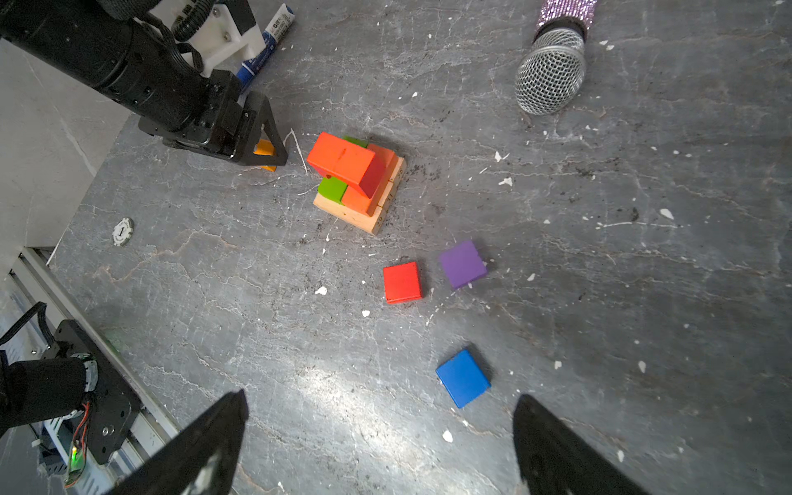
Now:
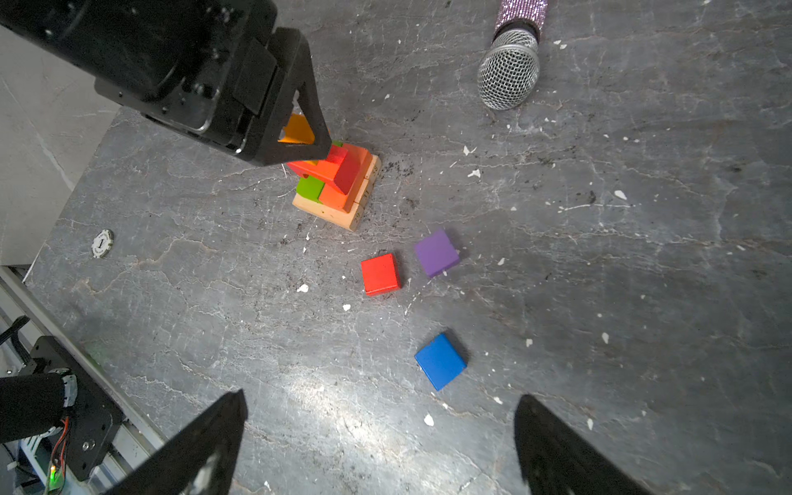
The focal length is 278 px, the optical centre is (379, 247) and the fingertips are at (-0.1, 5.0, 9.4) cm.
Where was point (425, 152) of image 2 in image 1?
[453, 155]
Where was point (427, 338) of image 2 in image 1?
[449, 352]
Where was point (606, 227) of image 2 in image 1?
[649, 248]
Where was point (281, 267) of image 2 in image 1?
[300, 267]
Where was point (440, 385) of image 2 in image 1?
[462, 403]
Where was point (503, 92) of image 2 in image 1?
[544, 97]
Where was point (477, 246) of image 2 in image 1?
[506, 259]
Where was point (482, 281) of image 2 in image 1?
[510, 296]
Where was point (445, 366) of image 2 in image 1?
[467, 383]
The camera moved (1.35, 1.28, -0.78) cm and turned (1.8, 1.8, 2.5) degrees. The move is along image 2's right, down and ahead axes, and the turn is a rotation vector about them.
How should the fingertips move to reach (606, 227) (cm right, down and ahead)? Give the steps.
Same point in image 1: (649, 248)
Lens distortion: small
Corrected for the turn = (649, 248) rotated by (-1.8, -1.8, -2.5) degrees = (632, 245)
Shift in x = 632 − 606 = 26 px
Pixels from centre = 632 − 379 = 253 px
Depth = (focal length × move right − pixels from centre × move ahead) / shift = (278 × 1.35 − 253 × (-0.78)) / 26 = (375.3 − (-197.34)) / 26 = 572.64 / 26 = 22.0 cm
Right of the camera ≈ 18.1 cm
Down from the camera ≈ -1.5 cm
From the fingertips = (right, down, depth) − fingertips = (18.1, -1.5, 22.0) − (-0.1, 5.0, 9.4) = (18.2, -6.5, 12.6) cm
Between the fingers? no
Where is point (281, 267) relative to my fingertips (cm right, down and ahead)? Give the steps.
Same point in image 1: (300, 267)
Lens distortion: small
Corrected for the turn = (300, 267) rotated by (-1.8, -1.8, -2.5) degrees = (291, 280)
Shift in y = 280 − 267 = 13 px
Pixels from centre = 280 − 247 = 33 px
Depth = (focal length × move down − pixels from centre × move ahead) / shift = (278 × 1.28 − 33 × (-0.78)) / 13 = (355.84 − (-25.74)) / 13 = 381.58 / 13 = 29.4 cm
Right of the camera ≈ -10.3 cm
Down from the camera ≈ 1.9 cm
From the fingertips = (right, down, depth) − fingertips = (-10.3, 1.9, 29.4) − (-0.1, 5.0, 9.4) = (-10.2, -3.1, 20.0) cm
Between the fingers? no
